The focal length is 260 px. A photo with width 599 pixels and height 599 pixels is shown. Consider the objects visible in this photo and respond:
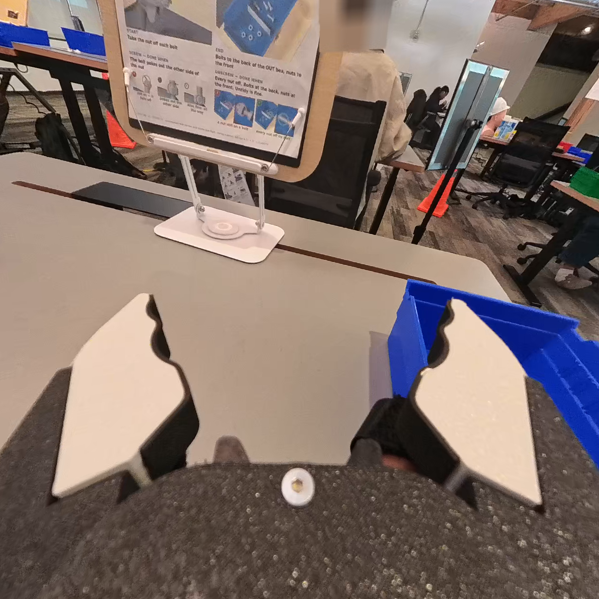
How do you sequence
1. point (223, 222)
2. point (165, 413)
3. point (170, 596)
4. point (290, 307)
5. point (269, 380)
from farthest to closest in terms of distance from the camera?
1. point (223, 222)
2. point (290, 307)
3. point (269, 380)
4. point (165, 413)
5. point (170, 596)

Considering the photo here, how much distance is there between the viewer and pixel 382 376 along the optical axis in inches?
13.31

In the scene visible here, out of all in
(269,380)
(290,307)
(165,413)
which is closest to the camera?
(165,413)

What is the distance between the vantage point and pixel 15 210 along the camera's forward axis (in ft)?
1.607

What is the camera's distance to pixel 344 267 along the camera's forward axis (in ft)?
1.713

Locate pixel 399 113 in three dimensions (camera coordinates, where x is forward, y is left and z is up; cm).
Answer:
(113.7, -42.8, 79.1)

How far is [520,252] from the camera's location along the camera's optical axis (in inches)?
106.14

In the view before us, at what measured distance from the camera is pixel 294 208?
1.347 m

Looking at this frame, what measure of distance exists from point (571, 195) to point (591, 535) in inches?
101.06

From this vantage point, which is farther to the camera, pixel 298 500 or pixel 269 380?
pixel 269 380

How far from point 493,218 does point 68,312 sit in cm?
426.2

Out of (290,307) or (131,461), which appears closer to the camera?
(131,461)

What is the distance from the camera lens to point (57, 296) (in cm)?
35.1

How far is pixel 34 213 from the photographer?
0.492 metres

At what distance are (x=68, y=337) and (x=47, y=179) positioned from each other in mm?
526

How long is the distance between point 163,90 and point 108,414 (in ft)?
1.641

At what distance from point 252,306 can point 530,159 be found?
4.303m

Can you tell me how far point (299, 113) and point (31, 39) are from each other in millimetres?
2534

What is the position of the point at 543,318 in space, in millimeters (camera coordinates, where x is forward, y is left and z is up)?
(329, -306, -24)

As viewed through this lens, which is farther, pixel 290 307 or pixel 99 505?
pixel 290 307

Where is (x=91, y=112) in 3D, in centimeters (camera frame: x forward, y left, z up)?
(201.3, 155.4, 139.9)

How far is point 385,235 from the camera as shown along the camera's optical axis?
2469 millimetres

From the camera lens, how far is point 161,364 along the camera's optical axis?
79 millimetres
